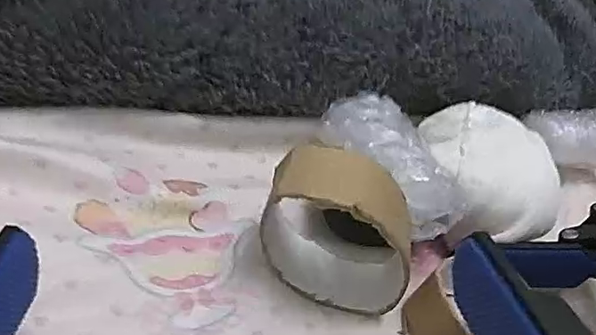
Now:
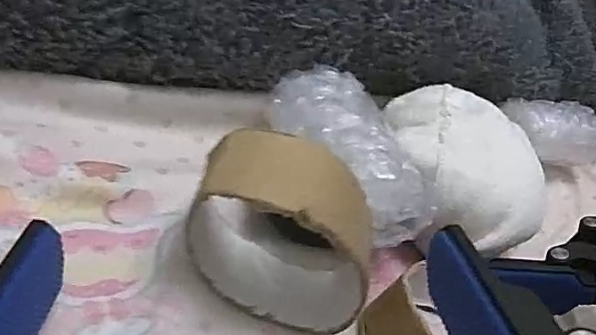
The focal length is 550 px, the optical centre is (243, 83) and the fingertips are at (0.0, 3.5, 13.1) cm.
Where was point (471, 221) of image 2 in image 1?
[491, 218]
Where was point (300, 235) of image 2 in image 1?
[353, 232]
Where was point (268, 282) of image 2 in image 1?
[327, 274]
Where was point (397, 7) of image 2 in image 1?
[425, 37]
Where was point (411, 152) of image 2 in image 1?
[439, 162]
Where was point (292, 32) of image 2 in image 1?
[337, 64]
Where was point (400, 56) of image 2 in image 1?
[431, 79]
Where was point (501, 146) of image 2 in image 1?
[516, 154]
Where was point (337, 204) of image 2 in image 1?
[383, 201]
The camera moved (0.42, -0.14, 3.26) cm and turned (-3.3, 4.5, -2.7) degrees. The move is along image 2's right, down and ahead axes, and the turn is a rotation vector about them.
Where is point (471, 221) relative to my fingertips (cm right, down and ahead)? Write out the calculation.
In image 1: (491, 218)
Lens distortion: too large to triangulate
Depth ≈ 16.2 cm
Right of the camera ≈ 7.3 cm
Down from the camera ≈ 4.4 cm
From the fingertips = (right, down, depth) - fingertips = (7.3, 4.4, 16.2) - (0.0, 3.5, 13.1) = (7.3, 0.9, 3.1) cm
Between the fingers? no
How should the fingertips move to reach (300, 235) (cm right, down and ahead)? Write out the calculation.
In image 1: (353, 232)
Lens distortion: too large to triangulate
Depth ≈ 16.0 cm
Right of the camera = (x - centre x) * depth / focal length = (300 - 243) * 16.0 / 550 = 1.7 cm
Down from the camera = (y - centre y) * depth / focal length = (235 - 83) * 16.0 / 550 = 4.4 cm
From the fingertips = (right, down, depth) - fingertips = (1.7, 4.4, 16.0) - (0.0, 3.5, 13.1) = (1.7, 0.9, 2.9) cm
Between the fingers? no
